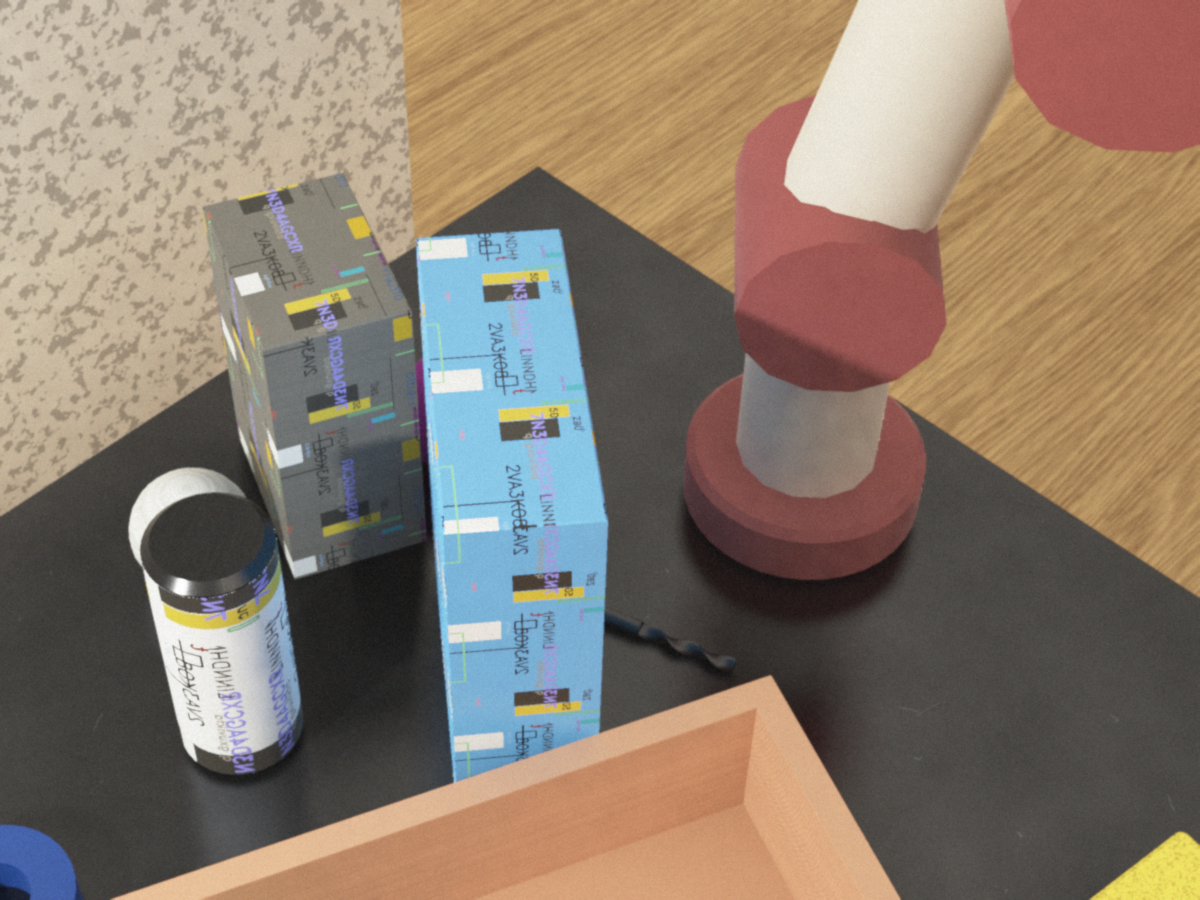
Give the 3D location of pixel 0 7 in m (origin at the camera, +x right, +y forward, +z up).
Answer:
(-0.286, 0.969, 0.211)

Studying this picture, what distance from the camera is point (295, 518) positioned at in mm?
920

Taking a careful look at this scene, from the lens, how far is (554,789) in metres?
0.801

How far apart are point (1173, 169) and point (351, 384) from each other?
1.582 metres

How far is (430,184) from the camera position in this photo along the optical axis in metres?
2.195

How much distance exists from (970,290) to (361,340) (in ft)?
4.413

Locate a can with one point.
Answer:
(224, 631)

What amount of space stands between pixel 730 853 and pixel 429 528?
22.4 cm

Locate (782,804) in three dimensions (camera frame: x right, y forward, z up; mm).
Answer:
(74, 823, -144)

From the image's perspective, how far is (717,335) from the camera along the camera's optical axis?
41.97 inches

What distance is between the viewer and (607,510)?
0.984 meters

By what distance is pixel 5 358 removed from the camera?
3.611ft

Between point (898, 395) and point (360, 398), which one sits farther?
point (898, 395)

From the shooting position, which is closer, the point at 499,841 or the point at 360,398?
the point at 499,841

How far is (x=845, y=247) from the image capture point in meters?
0.810

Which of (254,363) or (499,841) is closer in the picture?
(499,841)

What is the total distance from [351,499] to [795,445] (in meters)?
0.204

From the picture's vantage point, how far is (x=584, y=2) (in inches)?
95.30
